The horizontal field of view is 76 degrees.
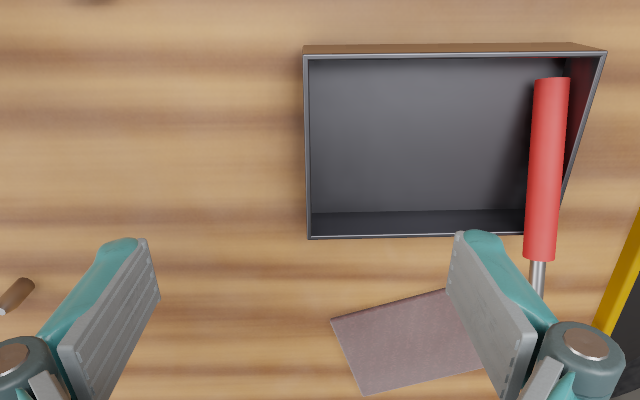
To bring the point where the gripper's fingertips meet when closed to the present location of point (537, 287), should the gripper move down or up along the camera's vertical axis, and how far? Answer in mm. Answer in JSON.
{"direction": "down", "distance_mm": 27}

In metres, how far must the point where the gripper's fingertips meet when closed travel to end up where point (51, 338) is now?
0.070

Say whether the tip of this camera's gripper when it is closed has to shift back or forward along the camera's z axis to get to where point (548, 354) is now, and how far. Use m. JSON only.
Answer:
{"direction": "back", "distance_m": 0.046}

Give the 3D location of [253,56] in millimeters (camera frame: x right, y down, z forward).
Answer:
(-34, -74, 212)

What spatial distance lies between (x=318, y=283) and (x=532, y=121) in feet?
0.540

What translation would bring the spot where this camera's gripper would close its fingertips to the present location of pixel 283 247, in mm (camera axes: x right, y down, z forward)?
(-18, 10, 134)

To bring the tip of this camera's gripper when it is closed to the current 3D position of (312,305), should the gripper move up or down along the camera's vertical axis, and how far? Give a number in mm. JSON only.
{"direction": "down", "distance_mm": 54}

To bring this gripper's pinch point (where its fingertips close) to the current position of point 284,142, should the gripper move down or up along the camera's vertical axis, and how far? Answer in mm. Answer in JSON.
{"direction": "up", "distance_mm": 54}

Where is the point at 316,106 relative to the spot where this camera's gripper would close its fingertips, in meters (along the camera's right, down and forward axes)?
(0.004, -0.071, 0.086)

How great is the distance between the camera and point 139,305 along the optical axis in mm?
121

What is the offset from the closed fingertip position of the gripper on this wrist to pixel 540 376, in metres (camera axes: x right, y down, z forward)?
(0.049, 0.014, -0.053)

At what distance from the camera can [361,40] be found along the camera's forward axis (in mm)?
210

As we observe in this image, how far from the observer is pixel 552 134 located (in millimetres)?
208

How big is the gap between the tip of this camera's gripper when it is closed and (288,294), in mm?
160

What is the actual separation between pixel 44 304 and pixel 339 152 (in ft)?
0.758

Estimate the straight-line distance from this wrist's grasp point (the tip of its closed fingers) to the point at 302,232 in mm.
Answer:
129

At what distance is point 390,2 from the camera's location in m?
0.202

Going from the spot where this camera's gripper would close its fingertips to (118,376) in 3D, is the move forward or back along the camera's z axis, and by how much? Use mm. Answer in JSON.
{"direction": "back", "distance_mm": 27}

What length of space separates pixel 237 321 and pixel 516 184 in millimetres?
209

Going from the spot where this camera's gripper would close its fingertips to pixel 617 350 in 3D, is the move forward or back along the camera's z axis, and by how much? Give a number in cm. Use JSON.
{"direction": "back", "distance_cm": 4.9}
